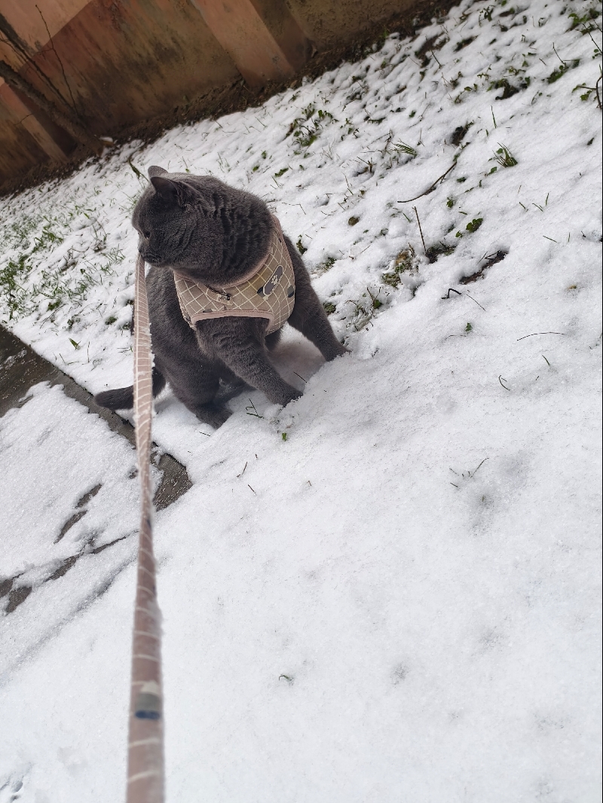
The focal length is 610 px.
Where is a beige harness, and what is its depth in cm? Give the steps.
Location: (246, 292)
Endpoints: (182, 312), (292, 275)
Size in the image = √((292 - 182)² + (312 - 275)²) = 116 px
Actual size ≈ 15.0 cm
Depth = focal length × actual size / size in the image = 610 × 15.0 / 116 = 78.9 cm
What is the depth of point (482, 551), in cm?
54.9
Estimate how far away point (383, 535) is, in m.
0.61
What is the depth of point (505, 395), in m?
0.64
